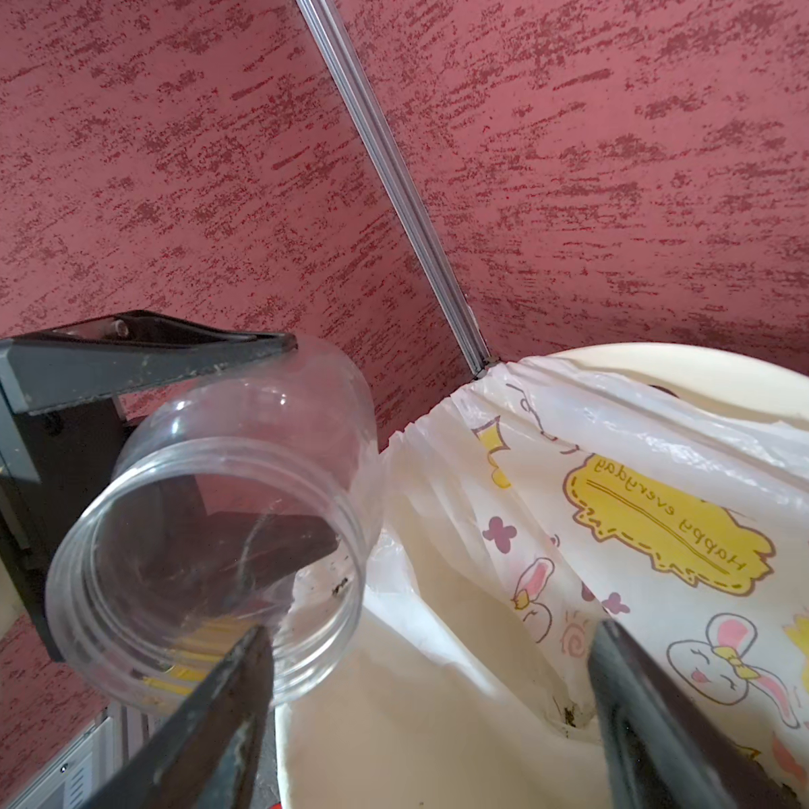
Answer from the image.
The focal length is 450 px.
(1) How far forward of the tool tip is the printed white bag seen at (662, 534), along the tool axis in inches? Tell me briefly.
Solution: About 5.4 inches, forward only.
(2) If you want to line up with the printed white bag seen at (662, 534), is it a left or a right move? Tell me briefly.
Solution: The printed white bag seen at (662, 534)? right.
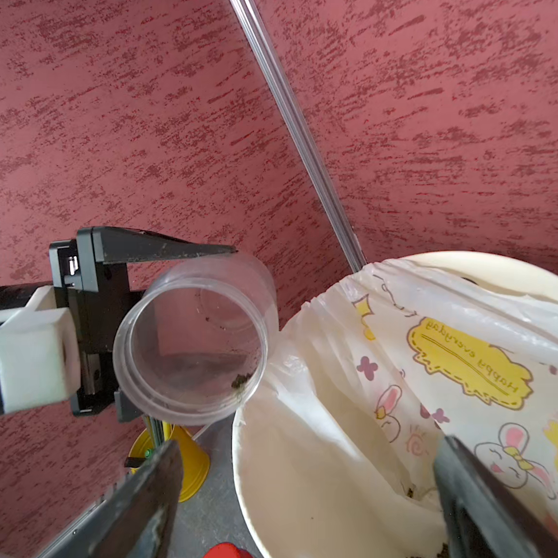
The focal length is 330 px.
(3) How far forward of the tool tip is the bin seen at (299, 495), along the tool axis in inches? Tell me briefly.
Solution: About 3.8 inches, forward only.
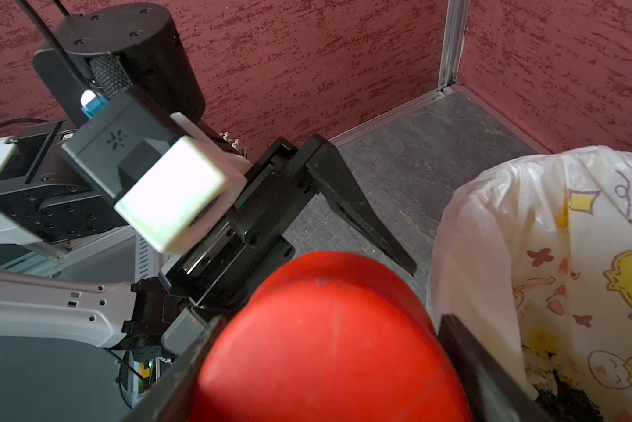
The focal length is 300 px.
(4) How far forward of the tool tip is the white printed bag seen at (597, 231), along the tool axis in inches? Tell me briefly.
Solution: About 5.3 inches, forward only.
